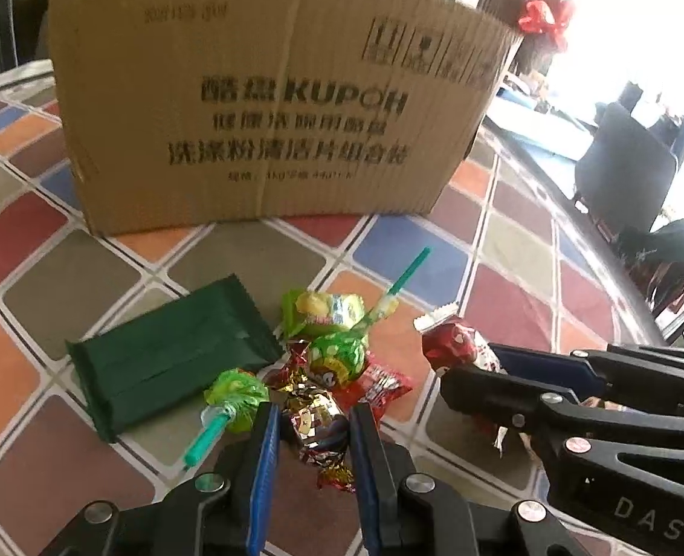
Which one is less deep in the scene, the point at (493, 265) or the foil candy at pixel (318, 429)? The foil candy at pixel (318, 429), it seems.
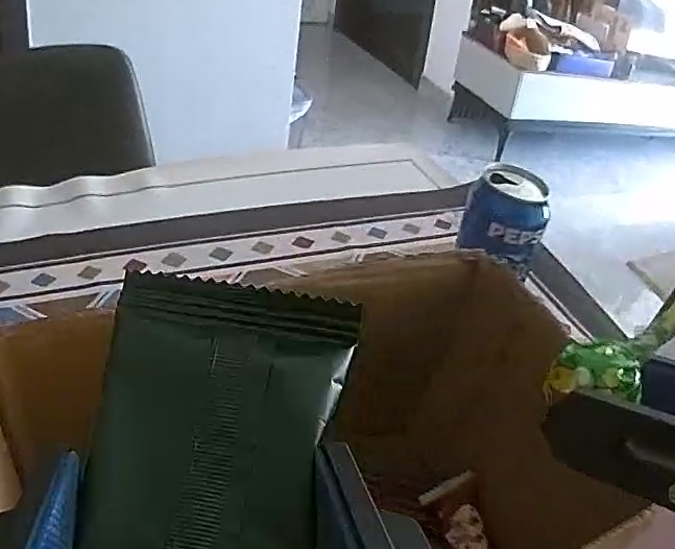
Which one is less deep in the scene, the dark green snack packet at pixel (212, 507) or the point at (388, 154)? The dark green snack packet at pixel (212, 507), it seems.
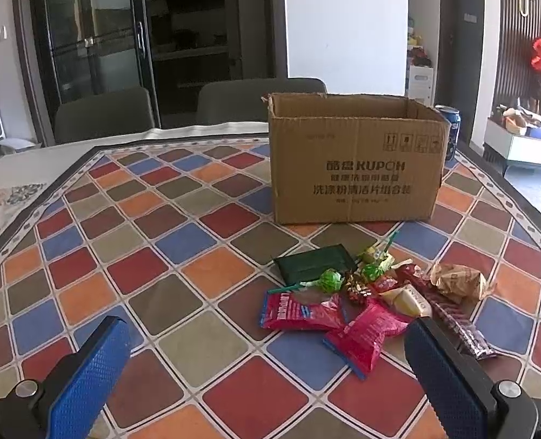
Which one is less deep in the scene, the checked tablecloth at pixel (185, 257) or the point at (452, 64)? The checked tablecloth at pixel (185, 257), it seems.
